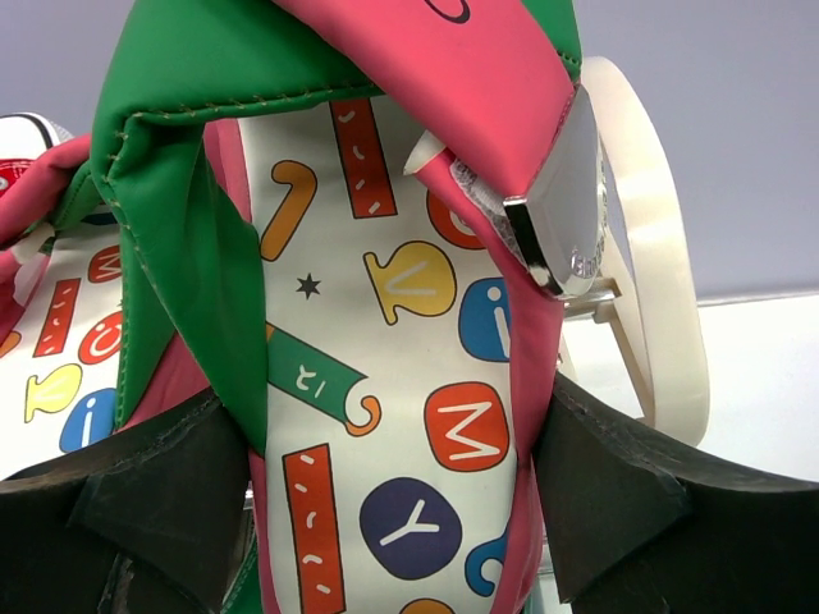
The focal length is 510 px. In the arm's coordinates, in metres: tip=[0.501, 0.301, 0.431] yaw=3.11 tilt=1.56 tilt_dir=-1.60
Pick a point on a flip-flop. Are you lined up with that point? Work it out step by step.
Flip-flop: pixel (390, 399)
Where the gripper would land if it went straight down: (394, 375)
Error right in the picture ≈ 0.006 m
Error up in the picture ≈ -0.022 m
Picture right, in the arm's axes = (cos(yaw), sin(yaw)) = (cos(3.11), sin(3.11)) = (-1.000, 0.032)
Picture up, in the arm's axes = (-sin(yaw), cos(yaw)) = (-0.032, -1.000)
Move = error right · picture right + error up · picture up = 0.006 · (-1.000, 0.032) + (-0.022) · (-0.032, -1.000) = (-0.005, 0.022) m
Goal = tip + move = (0.501, 0.301) + (-0.005, 0.022) = (0.496, 0.323) m
Length of the move = √((-0.005)² + 0.022²) = 0.023 m
Lined up (within 0.02 m)? 0.023 ≥ 0.02, so no
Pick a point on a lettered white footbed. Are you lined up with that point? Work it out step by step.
Lettered white footbed: pixel (390, 438)
Where the gripper would land if it went straight down: (394, 375)
Error right in the picture ≈ 0.004 m
Error up in the picture ≈ -0.029 m
Picture right, in the arm's axes = (cos(yaw), sin(yaw)) = (cos(3.11), sin(3.11)) = (-1.000, 0.032)
Picture up, in the arm's axes = (-sin(yaw), cos(yaw)) = (-0.032, -1.000)
Move = error right · picture right + error up · picture up = 0.004 · (-1.000, 0.032) + (-0.029) · (-0.032, -1.000) = (-0.003, 0.029) m
Goal = tip + move = (0.501, 0.301) + (-0.003, 0.029) = (0.498, 0.330) m
Length of the move = √((-0.003)² + 0.029²) = 0.029 m
Lined up (within 0.02 m)? 0.029 ≥ 0.02, so no
